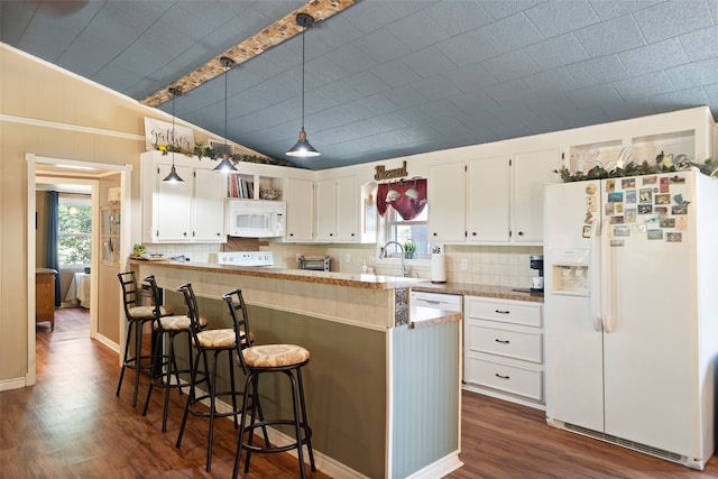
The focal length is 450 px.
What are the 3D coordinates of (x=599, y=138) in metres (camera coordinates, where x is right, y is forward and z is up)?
(1.88, 3.53, 0.79)

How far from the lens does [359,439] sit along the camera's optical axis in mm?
2412

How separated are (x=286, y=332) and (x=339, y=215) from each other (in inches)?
113

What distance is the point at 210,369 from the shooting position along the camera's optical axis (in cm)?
360

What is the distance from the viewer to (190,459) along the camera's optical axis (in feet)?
8.87

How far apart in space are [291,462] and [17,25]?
13.2 feet

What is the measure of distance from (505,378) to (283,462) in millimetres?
1967

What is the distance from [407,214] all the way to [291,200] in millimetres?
1528

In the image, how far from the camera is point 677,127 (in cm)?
317

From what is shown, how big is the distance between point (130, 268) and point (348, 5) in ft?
11.4

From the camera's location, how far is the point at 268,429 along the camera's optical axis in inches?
117

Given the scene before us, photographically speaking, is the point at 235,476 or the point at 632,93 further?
the point at 632,93

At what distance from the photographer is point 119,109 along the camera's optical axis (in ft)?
15.5

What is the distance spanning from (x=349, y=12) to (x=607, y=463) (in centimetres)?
319

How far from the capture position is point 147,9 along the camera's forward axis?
318 centimetres

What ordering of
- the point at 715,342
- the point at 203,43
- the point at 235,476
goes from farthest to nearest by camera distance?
the point at 203,43
the point at 715,342
the point at 235,476

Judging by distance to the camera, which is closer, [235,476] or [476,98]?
[235,476]

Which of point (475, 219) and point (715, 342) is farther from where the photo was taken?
point (475, 219)

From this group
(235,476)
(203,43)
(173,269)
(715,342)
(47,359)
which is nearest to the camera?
(235,476)

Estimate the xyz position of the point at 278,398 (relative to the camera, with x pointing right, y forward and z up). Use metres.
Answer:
(-0.51, 2.89, -1.02)

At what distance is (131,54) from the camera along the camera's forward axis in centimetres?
386

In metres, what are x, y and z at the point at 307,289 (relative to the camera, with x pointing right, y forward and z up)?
(-0.31, 2.71, -0.30)

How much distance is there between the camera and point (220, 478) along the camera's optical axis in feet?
8.15
